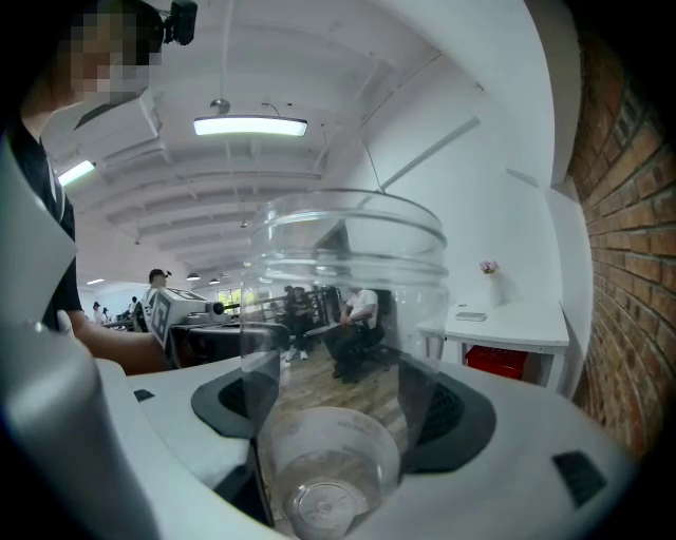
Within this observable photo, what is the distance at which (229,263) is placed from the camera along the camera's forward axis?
5577mm

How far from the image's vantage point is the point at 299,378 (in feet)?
0.20

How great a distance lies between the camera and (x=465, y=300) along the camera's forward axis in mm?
1123

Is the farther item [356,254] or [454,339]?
[454,339]

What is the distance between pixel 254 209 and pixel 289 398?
195.96 inches

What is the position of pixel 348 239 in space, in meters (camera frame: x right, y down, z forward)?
(0.004, -0.013, 0.066)

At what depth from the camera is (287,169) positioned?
102.70 inches

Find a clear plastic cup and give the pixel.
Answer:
[343,315]

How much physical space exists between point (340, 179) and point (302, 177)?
0.97m

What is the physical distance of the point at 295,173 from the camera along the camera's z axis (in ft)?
9.08

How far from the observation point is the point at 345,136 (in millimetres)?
1983

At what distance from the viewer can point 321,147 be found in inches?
93.83

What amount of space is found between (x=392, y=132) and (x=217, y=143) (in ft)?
8.51

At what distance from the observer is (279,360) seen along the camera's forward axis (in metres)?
0.06

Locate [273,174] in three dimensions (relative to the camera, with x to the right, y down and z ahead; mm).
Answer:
(-1267, -1864, 2663)

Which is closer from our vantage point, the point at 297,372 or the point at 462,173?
the point at 297,372

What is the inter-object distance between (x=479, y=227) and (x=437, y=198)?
0.44 m

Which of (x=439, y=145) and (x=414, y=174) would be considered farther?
(x=414, y=174)
